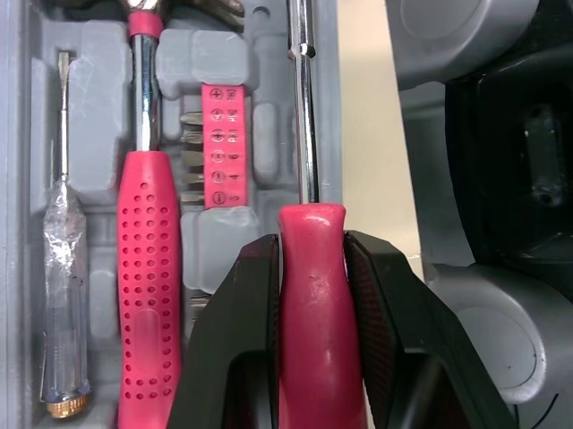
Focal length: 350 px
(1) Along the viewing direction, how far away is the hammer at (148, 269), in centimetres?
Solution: 12.4 cm
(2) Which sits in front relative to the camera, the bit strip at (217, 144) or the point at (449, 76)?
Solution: The bit strip at (217, 144)
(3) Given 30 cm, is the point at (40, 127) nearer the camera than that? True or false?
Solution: True
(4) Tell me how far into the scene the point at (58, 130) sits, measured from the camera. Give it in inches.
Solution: 5.0 in
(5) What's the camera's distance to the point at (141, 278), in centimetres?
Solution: 12.4 cm
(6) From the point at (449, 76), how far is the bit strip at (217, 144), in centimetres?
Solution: 21.2 cm
